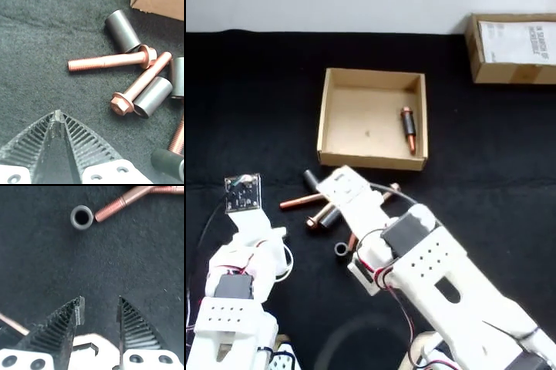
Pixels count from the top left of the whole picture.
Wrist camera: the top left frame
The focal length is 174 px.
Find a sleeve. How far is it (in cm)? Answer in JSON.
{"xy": [122, 26], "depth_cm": 14.8}
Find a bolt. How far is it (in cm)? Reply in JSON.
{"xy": [109, 61], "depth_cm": 14.7}
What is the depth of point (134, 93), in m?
0.142
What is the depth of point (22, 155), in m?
0.086
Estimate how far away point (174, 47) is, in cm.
17.0
